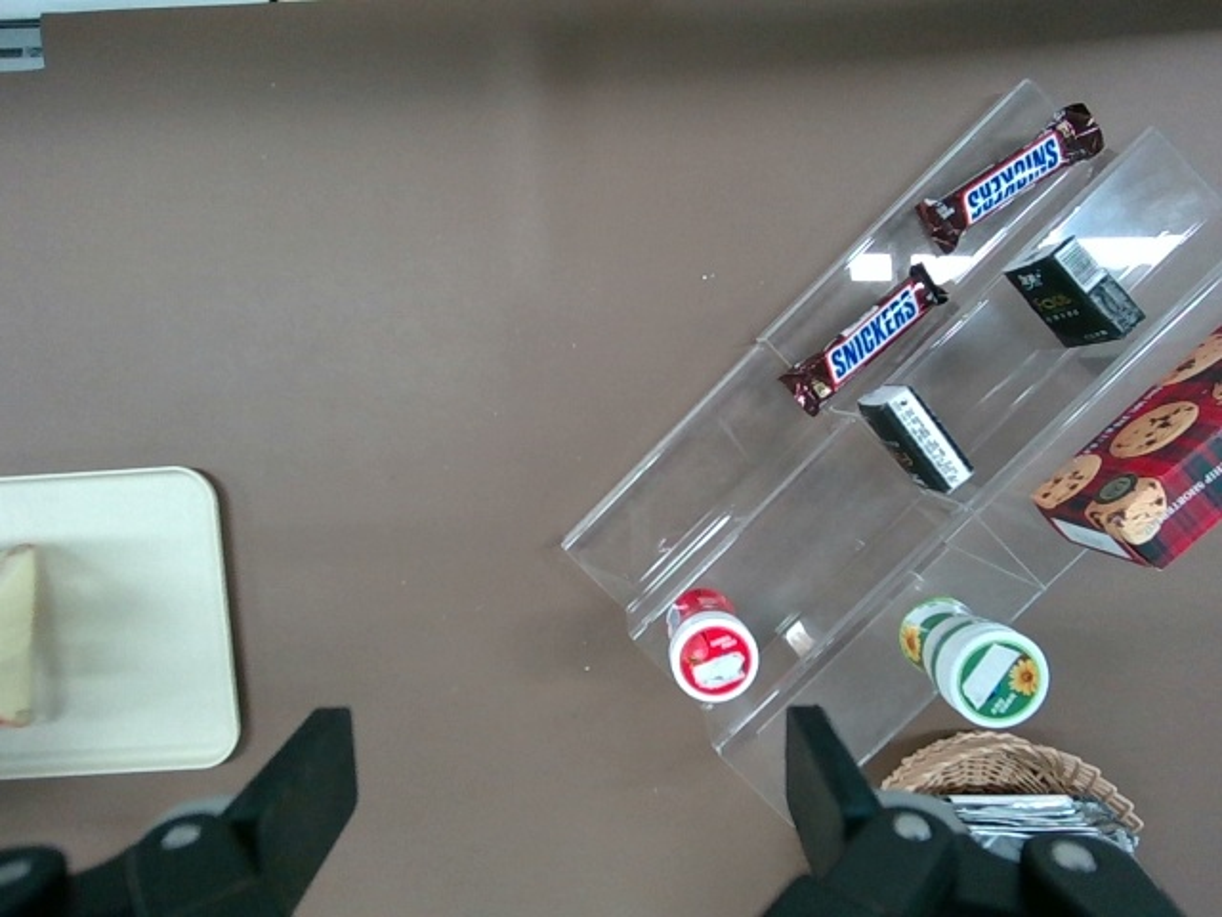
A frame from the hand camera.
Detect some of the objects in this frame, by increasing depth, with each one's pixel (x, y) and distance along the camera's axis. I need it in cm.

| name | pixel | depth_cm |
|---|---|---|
| white green container | [993, 675] | 37.9 |
| white red container | [713, 656] | 41.6 |
| small black box | [1081, 302] | 47.1 |
| chocolate bar | [821, 375] | 53.3 |
| clear acrylic tray | [820, 543] | 62.0 |

